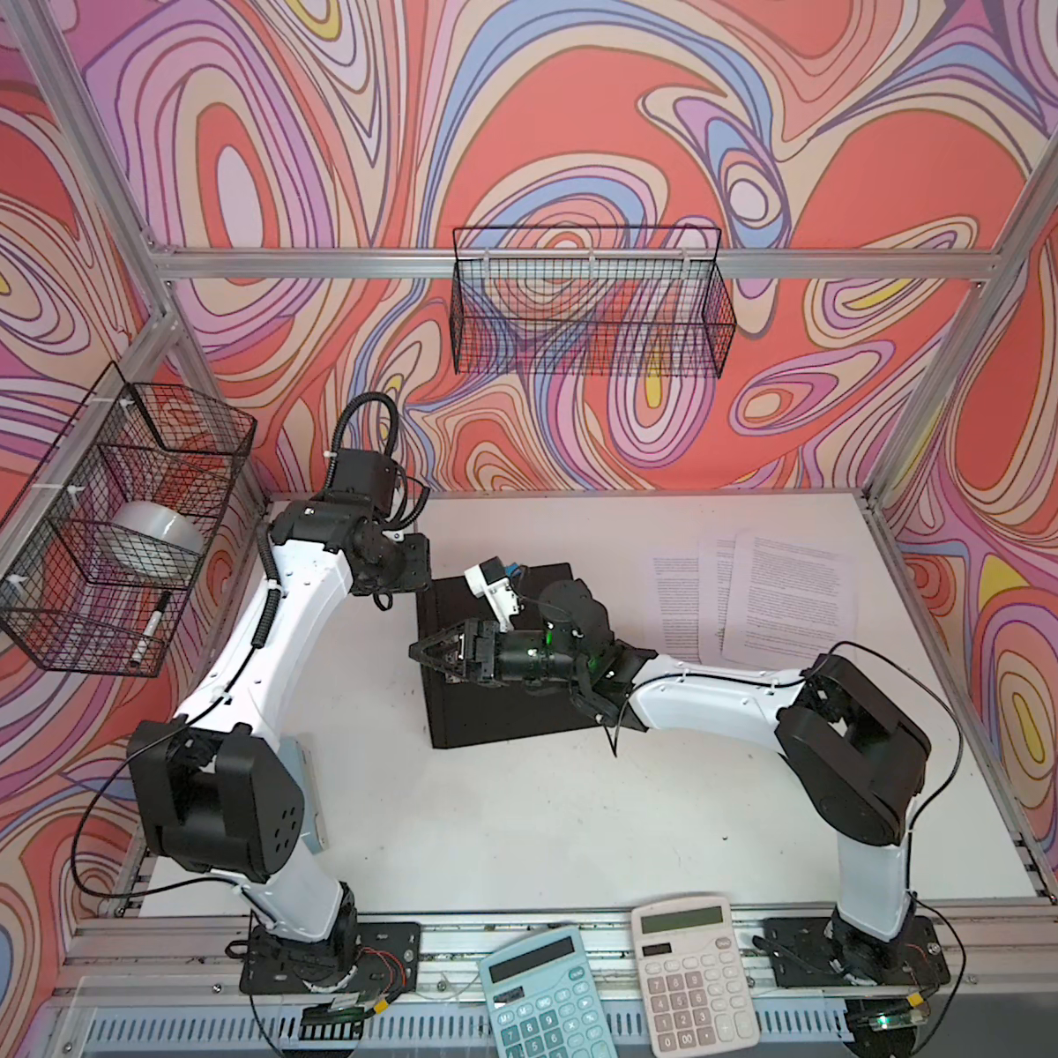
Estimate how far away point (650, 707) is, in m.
0.639
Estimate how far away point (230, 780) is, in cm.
43.1
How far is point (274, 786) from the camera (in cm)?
45.9
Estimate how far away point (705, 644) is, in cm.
102.1
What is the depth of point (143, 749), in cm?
43.2
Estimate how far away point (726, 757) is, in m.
0.909
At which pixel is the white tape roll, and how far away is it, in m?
(170, 524), 0.757 m
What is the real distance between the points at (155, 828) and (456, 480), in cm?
87.6
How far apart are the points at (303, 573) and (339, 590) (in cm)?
4.1
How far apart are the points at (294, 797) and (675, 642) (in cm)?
67.1
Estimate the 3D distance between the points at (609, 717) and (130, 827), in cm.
68.9
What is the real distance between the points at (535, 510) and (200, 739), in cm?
87.7
